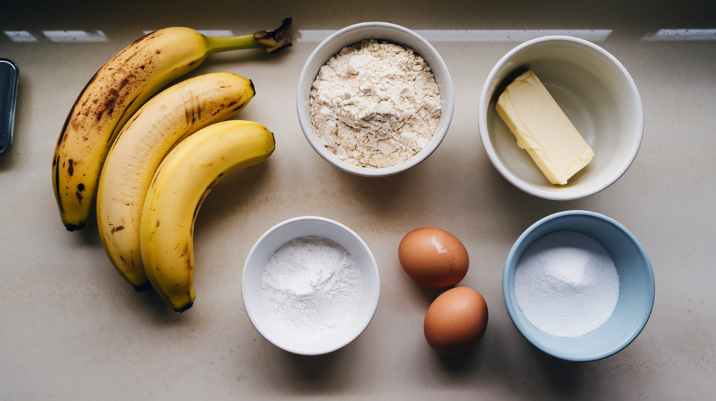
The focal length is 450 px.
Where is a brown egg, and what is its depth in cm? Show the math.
Location: (433, 257)
Opposite edges: (400, 243), (467, 272)
Size in the image = sqrt((467 - 400)**2 + (272 - 243)**2) = 73 px
True size ~ 5.6 cm
Depth = focal length * true size / size in the image = 450 * 5.6 / 73 = 34.5 cm
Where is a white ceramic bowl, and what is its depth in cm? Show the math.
Location: (580, 103)
Opposite edges: (492, 70), (635, 153)
Size in the image = sqrt((635 - 492)**2 + (153 - 70)**2) = 165 px
True size ~ 13.3 cm
Depth = focal length * true size / size in the image = 450 * 13.3 / 165 = 36.3 cm
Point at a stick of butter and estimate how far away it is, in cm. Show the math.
Location: (543, 128)
Opposite edges: (512, 83), (573, 175)
Size in the image = sqrt((573 - 512)**2 + (175 - 83)**2) = 110 px
True size ~ 8.8 cm
Depth = focal length * true size / size in the image = 450 * 8.8 / 110 = 36.0 cm
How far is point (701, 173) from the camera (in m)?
0.40
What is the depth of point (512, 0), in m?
0.41
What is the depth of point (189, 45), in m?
0.37
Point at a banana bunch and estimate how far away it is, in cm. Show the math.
Location: (125, 100)
Opposite edges: (52, 177), (289, 19)
Size in the image = sqrt((289 - 52)**2 + (177 - 19)**2) = 285 px
True size ~ 22.5 cm
Depth = focal length * true size / size in the image = 450 * 22.5 / 285 = 35.5 cm
